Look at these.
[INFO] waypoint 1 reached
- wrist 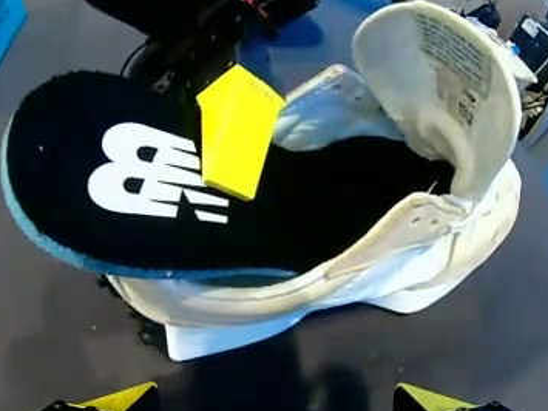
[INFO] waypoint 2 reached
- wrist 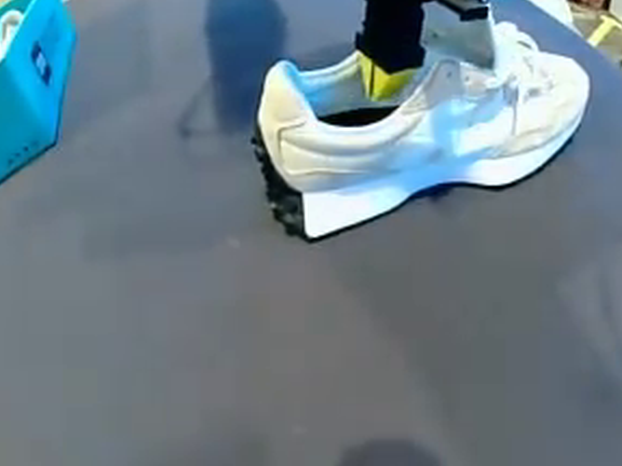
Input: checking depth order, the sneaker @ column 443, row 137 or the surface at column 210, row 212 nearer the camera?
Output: The sneaker @ column 443, row 137.
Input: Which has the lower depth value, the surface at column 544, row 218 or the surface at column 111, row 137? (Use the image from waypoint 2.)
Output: The surface at column 544, row 218.
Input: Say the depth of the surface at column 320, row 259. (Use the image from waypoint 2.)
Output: 33.2 cm.
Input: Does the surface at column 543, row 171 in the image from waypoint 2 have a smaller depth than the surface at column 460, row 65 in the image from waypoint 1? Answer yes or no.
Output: No.
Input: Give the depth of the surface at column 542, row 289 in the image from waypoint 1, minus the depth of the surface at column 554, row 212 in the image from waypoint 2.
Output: -10.3 cm.
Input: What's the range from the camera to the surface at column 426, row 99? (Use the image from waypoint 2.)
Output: 27.7 cm.
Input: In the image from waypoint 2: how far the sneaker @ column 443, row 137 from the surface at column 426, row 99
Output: 3.4 cm.
